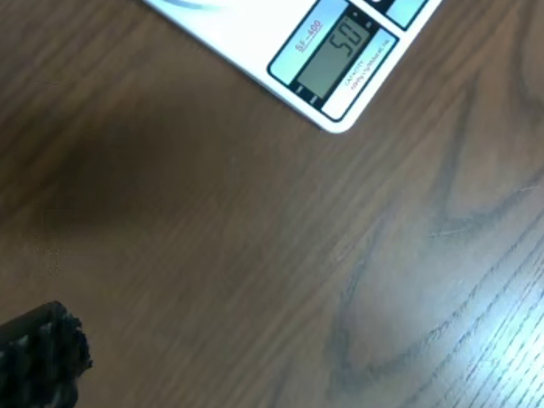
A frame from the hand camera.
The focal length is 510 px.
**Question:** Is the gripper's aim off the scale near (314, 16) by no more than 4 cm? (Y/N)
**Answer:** Y

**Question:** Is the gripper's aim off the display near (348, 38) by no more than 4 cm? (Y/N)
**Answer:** Y

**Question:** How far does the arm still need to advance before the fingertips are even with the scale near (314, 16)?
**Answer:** about 24.7 cm

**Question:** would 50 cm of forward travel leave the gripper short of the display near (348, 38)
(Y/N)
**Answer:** N

